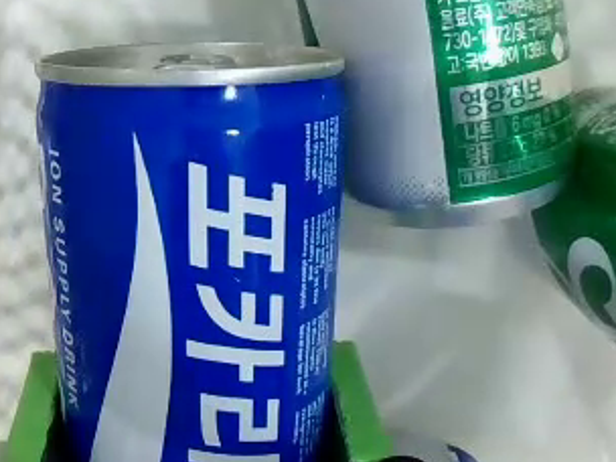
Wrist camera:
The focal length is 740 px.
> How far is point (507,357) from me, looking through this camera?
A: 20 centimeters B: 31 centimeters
A
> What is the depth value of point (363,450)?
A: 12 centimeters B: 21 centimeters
A
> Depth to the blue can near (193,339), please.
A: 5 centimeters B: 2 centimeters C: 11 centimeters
C
